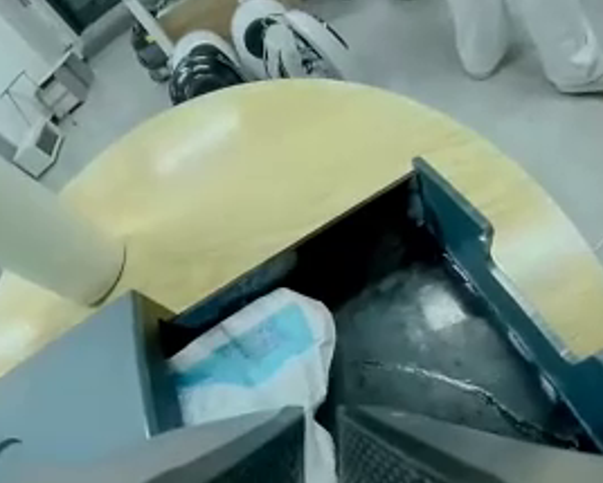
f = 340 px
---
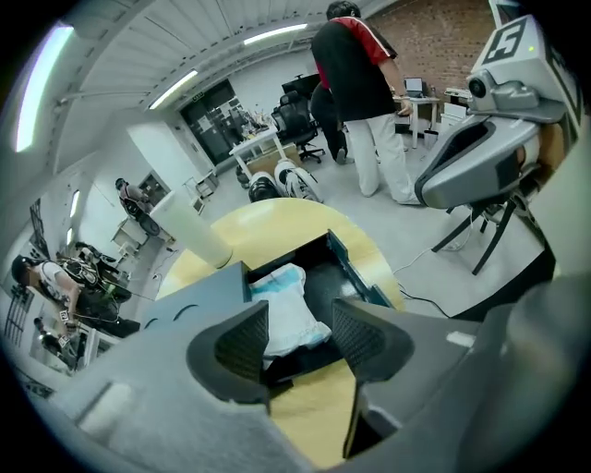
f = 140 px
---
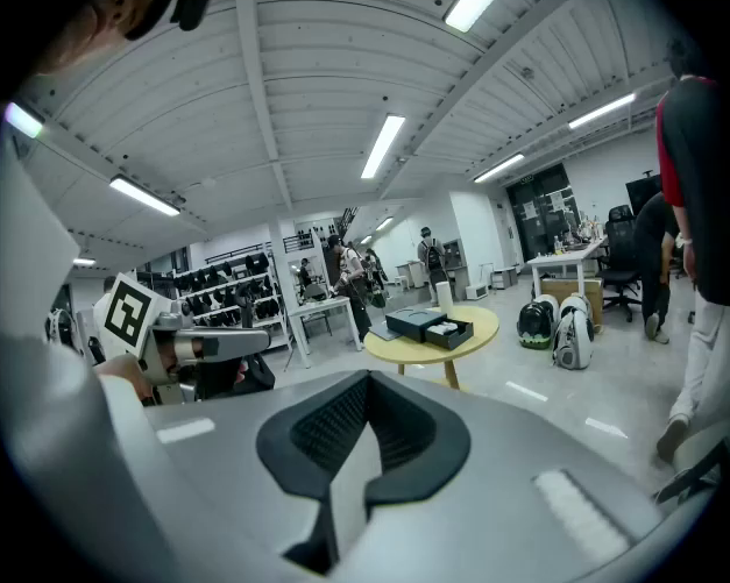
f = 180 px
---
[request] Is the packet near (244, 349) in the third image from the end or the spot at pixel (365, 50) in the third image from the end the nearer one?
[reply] packet near (244, 349) in the third image from the end
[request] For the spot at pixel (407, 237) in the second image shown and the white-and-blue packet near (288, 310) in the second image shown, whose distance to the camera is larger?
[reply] spot at pixel (407, 237) in the second image shown
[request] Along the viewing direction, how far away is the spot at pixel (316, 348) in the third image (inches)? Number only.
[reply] 112.4
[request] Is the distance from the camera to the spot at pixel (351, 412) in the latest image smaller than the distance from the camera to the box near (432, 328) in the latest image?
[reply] Yes
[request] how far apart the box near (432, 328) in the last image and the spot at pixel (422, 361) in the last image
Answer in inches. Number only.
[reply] 5.8
